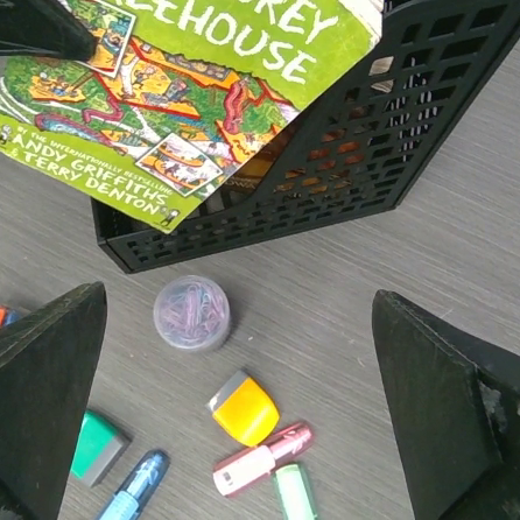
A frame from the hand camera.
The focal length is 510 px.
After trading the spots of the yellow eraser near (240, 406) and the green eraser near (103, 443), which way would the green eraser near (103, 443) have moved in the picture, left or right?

right

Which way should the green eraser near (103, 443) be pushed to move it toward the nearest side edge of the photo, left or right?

left

